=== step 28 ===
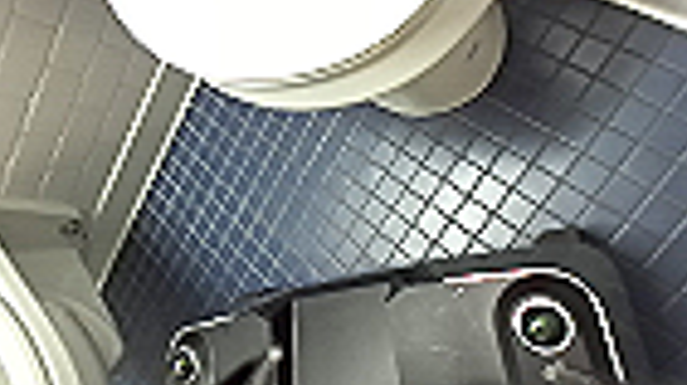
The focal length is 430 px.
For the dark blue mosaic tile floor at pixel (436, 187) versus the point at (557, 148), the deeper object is the dark blue mosaic tile floor at pixel (436, 187).
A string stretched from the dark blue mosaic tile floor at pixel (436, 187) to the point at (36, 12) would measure 31 in.
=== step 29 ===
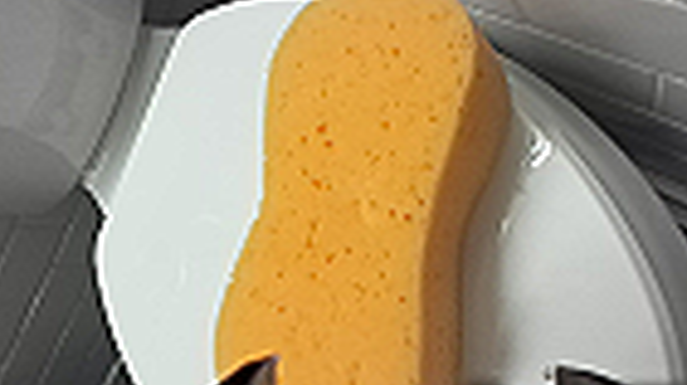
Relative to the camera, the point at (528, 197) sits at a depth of 8 in.
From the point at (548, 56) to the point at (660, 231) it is 6 in.
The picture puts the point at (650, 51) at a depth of 9 in.
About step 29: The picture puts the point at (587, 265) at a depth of 7 in.
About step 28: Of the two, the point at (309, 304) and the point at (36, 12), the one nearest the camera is the point at (309, 304).
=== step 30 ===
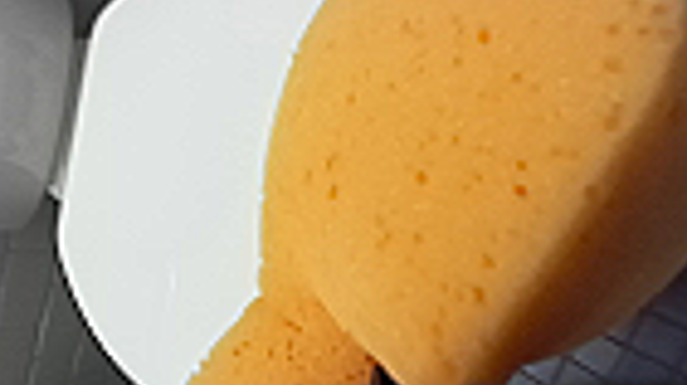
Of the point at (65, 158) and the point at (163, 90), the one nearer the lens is the point at (163, 90).
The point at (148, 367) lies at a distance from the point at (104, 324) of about 3 in.
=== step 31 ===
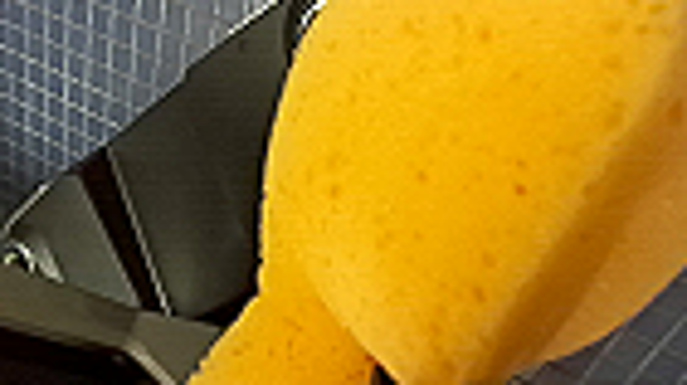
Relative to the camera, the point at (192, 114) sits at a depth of 16 in.
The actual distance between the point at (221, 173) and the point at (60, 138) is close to 28 in.
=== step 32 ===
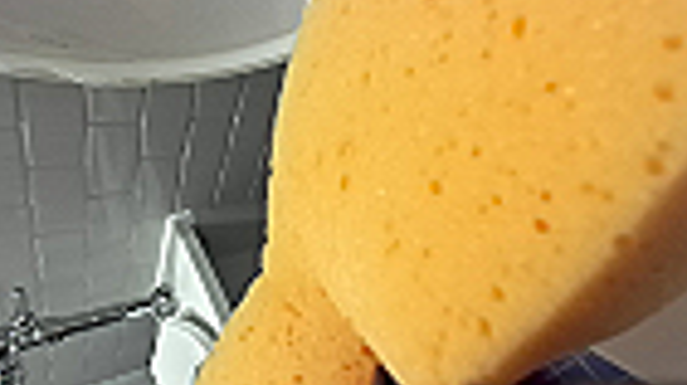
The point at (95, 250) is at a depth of 32 in.
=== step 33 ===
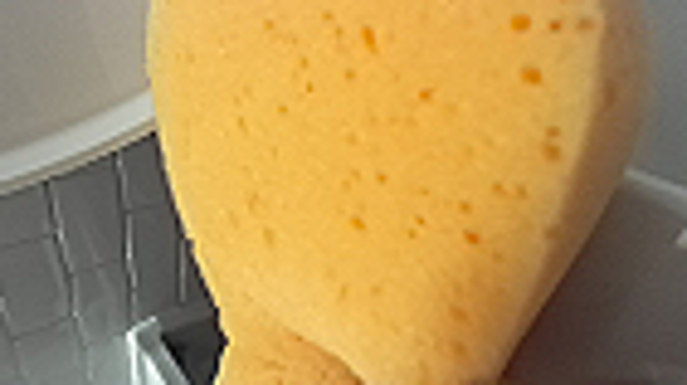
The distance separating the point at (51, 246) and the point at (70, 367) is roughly 9 in.
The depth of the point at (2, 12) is 7 in.
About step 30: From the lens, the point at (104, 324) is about 16 in away.
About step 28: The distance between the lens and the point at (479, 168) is 29 in.
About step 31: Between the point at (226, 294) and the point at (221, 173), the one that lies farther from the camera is the point at (226, 294).
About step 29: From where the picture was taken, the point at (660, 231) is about 8 in away.
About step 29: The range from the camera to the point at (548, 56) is 12 in.
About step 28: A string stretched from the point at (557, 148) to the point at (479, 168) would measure 5 in.
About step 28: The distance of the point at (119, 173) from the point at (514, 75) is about 38 in.
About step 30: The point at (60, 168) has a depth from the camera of 19 in.
